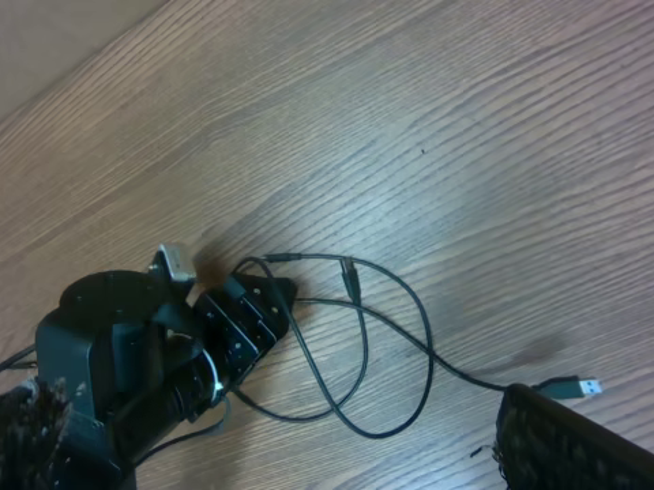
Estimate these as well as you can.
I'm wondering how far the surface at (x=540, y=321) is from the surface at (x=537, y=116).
About 18.3 centimeters.
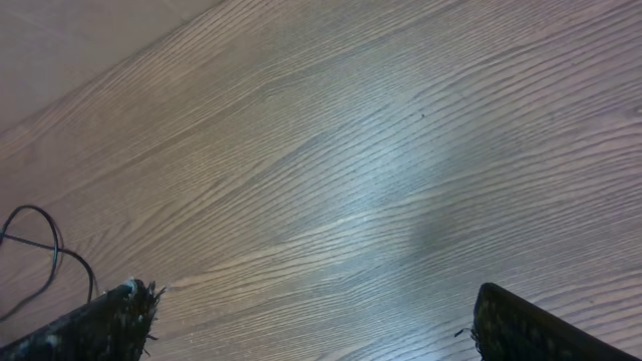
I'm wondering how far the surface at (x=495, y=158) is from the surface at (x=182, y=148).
About 44.7 centimeters.
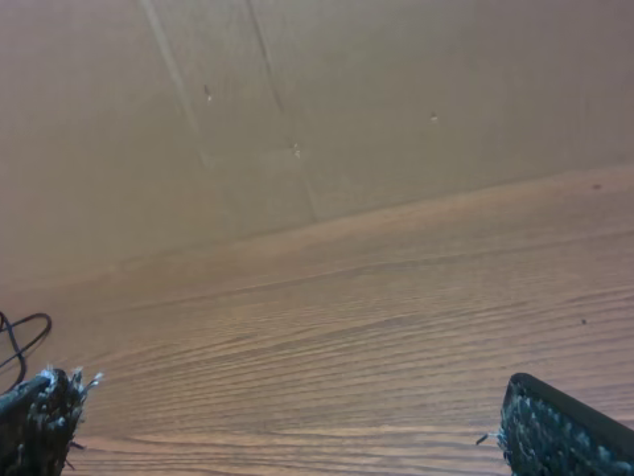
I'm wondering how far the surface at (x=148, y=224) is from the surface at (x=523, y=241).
About 57.2 centimeters.
